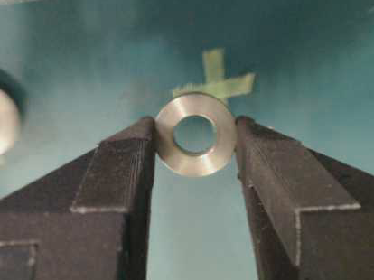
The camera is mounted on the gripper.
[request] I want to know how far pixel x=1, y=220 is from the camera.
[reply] 0.087m
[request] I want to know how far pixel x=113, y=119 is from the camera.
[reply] 0.178m
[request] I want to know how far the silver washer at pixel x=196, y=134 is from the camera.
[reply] 0.181m
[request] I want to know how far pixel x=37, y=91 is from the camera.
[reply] 0.174m
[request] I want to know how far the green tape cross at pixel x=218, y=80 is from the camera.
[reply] 0.175m
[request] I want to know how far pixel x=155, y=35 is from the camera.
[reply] 0.169m
